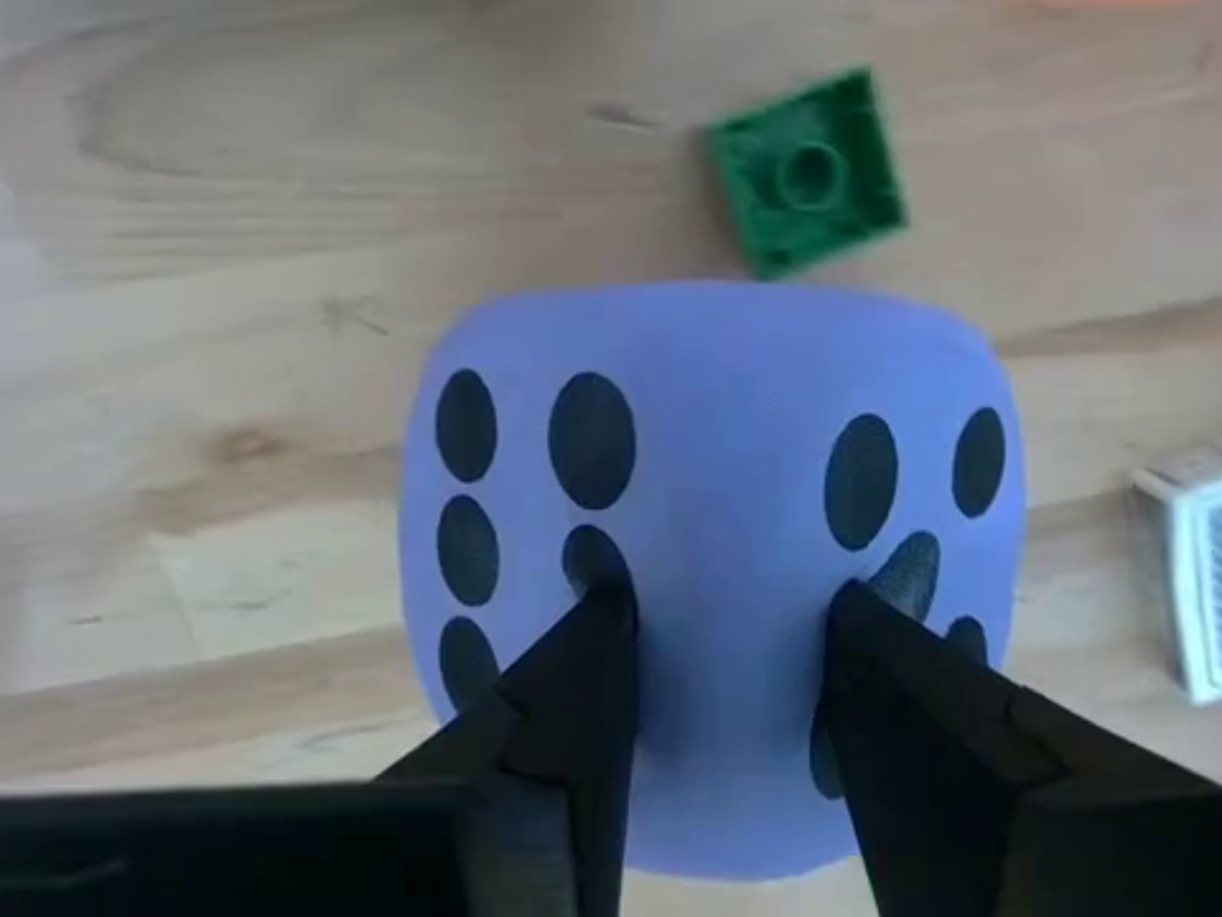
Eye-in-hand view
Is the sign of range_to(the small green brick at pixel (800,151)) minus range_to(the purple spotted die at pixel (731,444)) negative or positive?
positive
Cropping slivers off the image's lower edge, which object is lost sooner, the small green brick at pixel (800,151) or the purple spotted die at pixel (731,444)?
the purple spotted die
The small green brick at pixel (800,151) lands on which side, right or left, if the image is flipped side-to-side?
left
